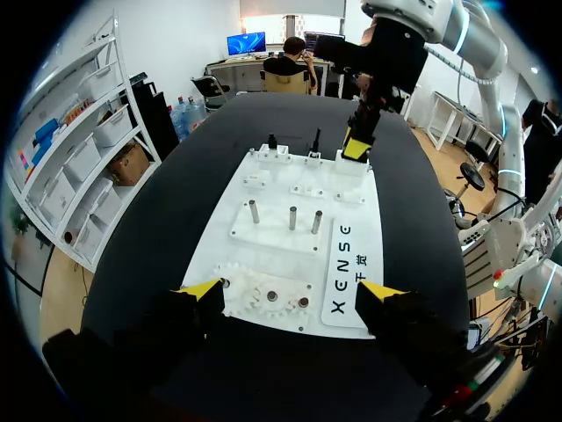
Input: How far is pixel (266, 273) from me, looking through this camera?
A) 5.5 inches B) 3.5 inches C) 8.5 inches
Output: C
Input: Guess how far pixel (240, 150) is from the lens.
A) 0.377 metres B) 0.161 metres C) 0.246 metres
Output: A
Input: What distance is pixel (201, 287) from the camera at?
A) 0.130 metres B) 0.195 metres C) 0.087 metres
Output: C
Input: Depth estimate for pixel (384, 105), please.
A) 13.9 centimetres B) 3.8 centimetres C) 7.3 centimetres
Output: A
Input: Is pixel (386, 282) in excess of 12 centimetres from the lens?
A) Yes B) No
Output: A
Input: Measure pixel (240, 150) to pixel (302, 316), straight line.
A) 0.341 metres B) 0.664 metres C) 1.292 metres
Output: A
